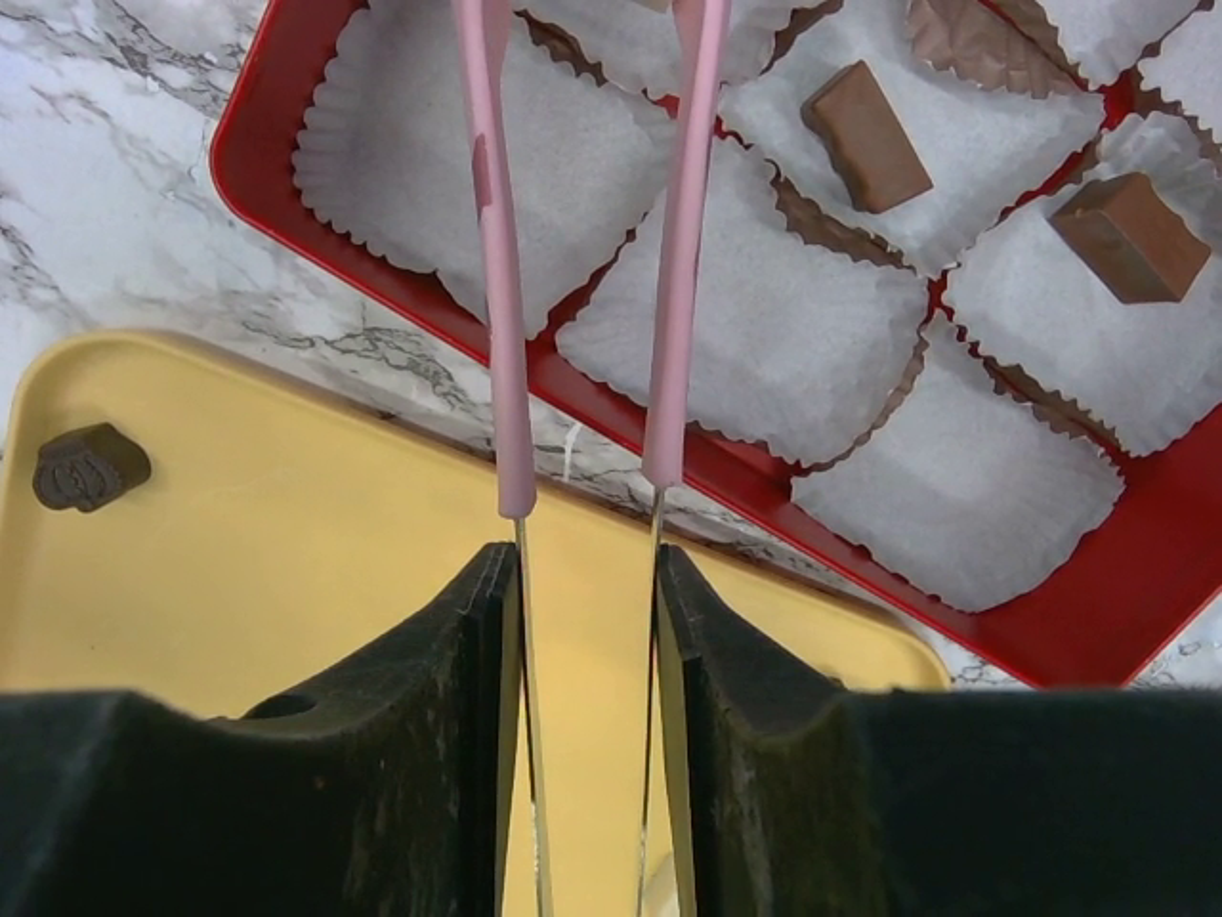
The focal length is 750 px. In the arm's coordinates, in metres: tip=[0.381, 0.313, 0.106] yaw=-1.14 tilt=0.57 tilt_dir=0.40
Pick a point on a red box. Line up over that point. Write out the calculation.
Red box: pixel (1142, 574)
Spot straight below the gripper: (592, 443)
Error right in the picture ≈ 0.149 m
Error up in the picture ≈ -0.028 m
Picture right, in the arm's axes = (cos(yaw), sin(yaw)) = (cos(-1.14), sin(-1.14)) = (0.418, -0.909)
Picture up, in the arm's axes = (-sin(yaw), cos(yaw)) = (0.909, 0.418)
Move = error right × picture right + error up × picture up = 0.149 × (0.418, -0.909) + (-0.028) × (0.909, 0.418) = (0.037, -0.147) m
Goal = tip + move = (0.381, 0.313) + (0.037, -0.147) = (0.418, 0.166) m
Length of the move = √(0.037² + (-0.147)²) = 0.152 m
Lined up before moving (within 0.02 m)? 0.152 ≥ 0.02, so no
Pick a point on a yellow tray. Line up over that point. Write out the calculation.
Yellow tray: pixel (294, 524)
Spot straight below the gripper: (592, 443)
Error right in the picture ≈ -0.095 m
Error up in the picture ≈ -0.025 m
Picture right, in the arm's axes = (cos(yaw), sin(yaw)) = (cos(-1.14), sin(-1.14)) = (0.418, -0.909)
Picture up, in the arm's axes = (-sin(yaw), cos(yaw)) = (0.909, 0.418)
Move = error right × picture right + error up × picture up = -0.095 × (0.418, -0.909) + (-0.025) × (0.909, 0.418) = (-0.062, 0.076) m
Goal = tip + move = (0.381, 0.313) + (-0.062, 0.076) = (0.319, 0.389) m
Length of the move = √((-0.062)² + 0.076²) = 0.098 m
Lined up before moving (within 0.02 m)? 0.098 ≥ 0.02, so no
